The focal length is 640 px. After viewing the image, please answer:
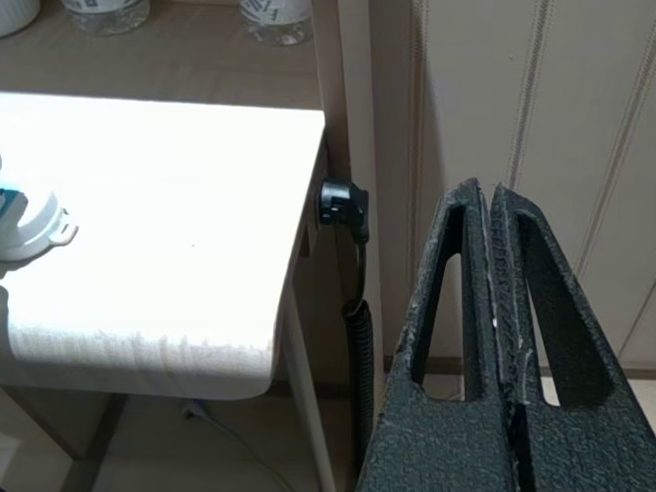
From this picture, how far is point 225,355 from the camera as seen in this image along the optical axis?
40.9 cm

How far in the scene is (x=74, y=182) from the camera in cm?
50.7

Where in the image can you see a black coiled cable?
[360, 337]

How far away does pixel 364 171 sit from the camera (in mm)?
600

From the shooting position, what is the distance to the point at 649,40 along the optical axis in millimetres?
654

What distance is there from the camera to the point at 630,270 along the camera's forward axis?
961 millimetres

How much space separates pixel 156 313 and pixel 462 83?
18.66 inches

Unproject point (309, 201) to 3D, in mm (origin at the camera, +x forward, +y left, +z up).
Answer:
(485, 13, 34)

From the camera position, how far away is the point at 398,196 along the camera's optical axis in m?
0.902

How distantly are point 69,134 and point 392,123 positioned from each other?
0.387m

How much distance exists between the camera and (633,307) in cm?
103.5

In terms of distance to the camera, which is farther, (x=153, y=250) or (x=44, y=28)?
(x=44, y=28)

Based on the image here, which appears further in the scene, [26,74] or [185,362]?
[26,74]

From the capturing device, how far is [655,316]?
104.8cm

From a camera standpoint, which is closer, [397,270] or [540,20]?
[540,20]

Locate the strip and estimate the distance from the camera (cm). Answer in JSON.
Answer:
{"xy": [22, 229], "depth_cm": 44.2}

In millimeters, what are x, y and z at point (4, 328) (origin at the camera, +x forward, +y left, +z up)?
(432, 198, -51)

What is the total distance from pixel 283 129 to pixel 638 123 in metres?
0.473

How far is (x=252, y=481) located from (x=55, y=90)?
0.815 metres
